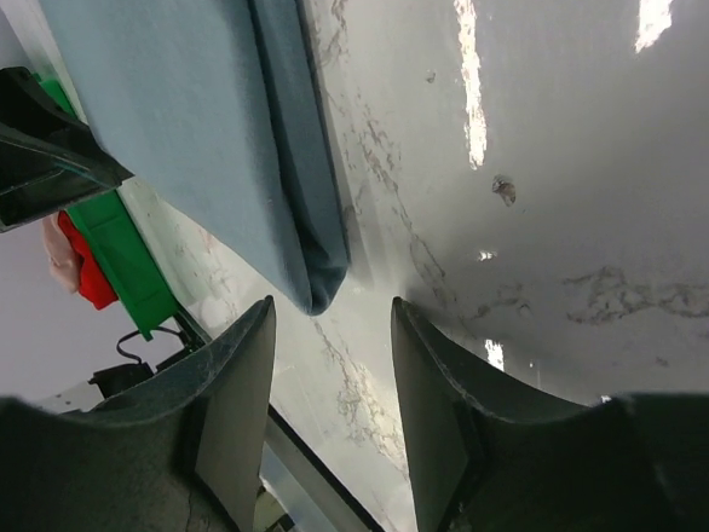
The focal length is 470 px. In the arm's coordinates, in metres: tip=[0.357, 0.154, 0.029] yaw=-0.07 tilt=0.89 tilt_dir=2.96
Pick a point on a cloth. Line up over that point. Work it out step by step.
Cloth: at (184, 50)
Where the gripper would land: (378, 279)
Gap right in the picture ≈ -0.074 m
Gap up in the picture ≈ 0.059 m
Picture right, in the arm's axes = (cos(yaw), sin(yaw)) = (cos(-0.07), sin(-0.07)) = (0.998, -0.070)
Picture up, in the arm's axes = (-sin(yaw), cos(yaw)) = (0.070, 0.998)
Move = gap right × picture right + gap up × picture up = -0.074 × (0.998, -0.070) + 0.059 × (0.070, 0.998) = (-0.070, 0.064) m
Target = tip + move = (0.357, 0.154) + (-0.070, 0.064) = (0.287, 0.218) m
Distance to move = √((-0.070)² + 0.064²) = 0.095 m
Lined up before the move (within 0.02 m)? 0.095 ≥ 0.02, so no
